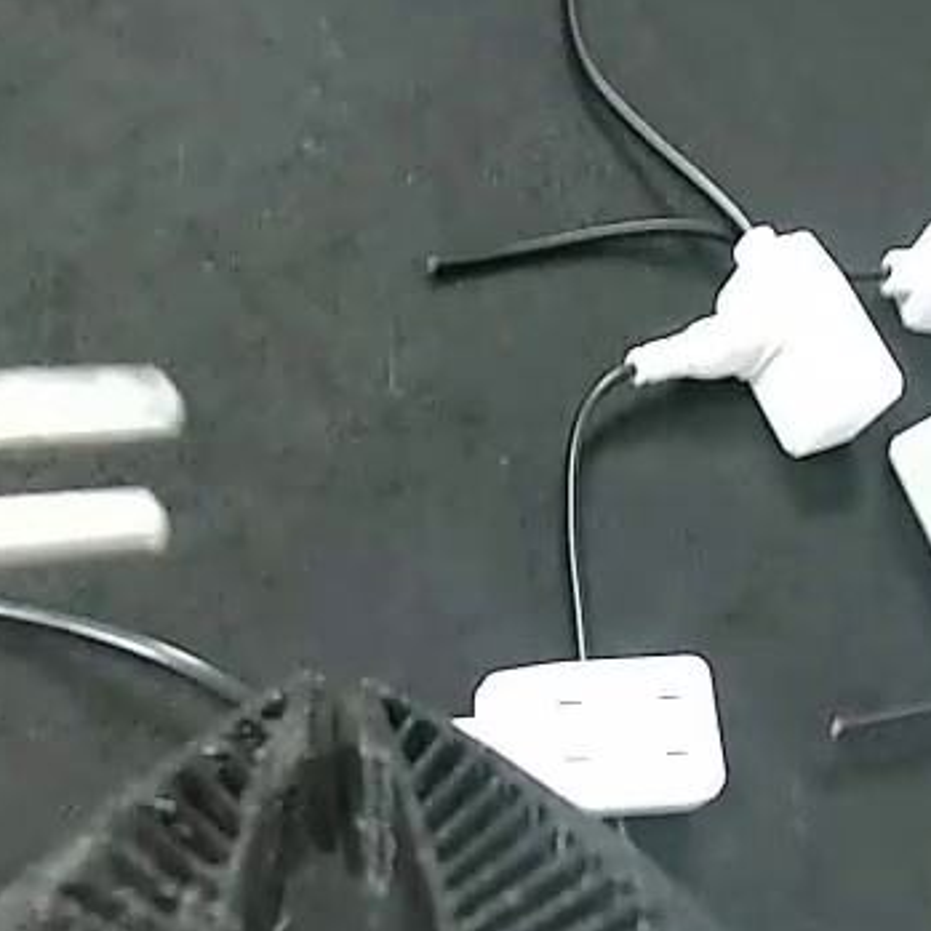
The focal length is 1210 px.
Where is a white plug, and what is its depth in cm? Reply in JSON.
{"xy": [788, 329], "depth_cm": 30.1}
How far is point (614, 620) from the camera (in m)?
0.289
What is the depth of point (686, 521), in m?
0.302
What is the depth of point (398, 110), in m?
0.332
